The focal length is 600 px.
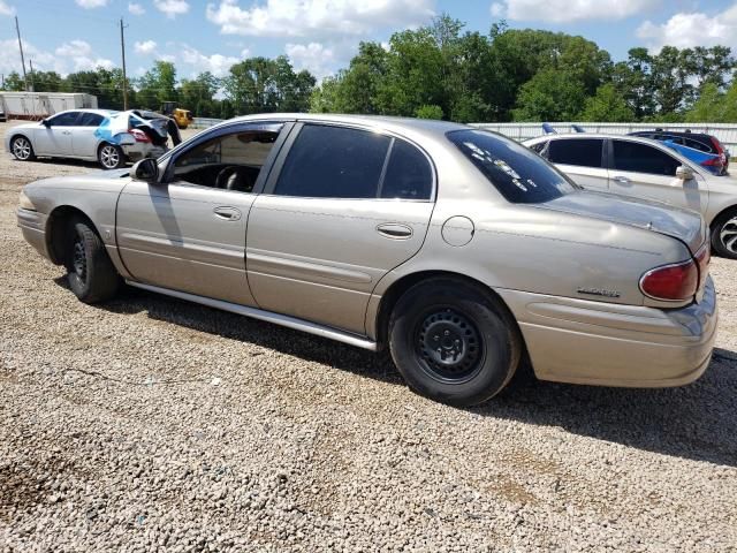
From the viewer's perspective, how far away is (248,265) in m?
3.90

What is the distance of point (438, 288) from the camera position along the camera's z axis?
3.29 m

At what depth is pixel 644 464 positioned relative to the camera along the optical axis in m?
2.96

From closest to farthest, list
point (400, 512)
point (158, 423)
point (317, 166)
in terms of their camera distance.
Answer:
point (400, 512) → point (158, 423) → point (317, 166)

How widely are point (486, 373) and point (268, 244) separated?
1.55m

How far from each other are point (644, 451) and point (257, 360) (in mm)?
2348

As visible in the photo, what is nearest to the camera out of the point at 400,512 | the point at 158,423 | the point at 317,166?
the point at 400,512

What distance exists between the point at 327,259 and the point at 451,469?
4.59ft

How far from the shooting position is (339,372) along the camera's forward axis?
3.86 meters

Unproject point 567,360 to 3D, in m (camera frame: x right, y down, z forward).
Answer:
(1.01, 0.42, 3.06)

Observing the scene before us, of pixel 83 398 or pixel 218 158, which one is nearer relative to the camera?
pixel 83 398

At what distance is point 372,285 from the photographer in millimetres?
3457

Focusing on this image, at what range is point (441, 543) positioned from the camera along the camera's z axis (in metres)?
2.37

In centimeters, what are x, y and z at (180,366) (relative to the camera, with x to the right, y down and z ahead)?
(-120, 58, 385)

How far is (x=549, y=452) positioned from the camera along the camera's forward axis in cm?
304

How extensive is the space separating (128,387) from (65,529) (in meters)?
1.24

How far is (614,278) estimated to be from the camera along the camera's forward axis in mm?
2861

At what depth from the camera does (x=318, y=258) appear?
11.9 ft

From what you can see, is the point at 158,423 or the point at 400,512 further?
the point at 158,423

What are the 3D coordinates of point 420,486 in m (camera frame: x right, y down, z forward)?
(0.24, 0.95, 2.72)

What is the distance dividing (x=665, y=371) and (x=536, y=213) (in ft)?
3.22

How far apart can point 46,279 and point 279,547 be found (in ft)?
14.1

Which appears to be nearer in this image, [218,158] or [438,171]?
[438,171]
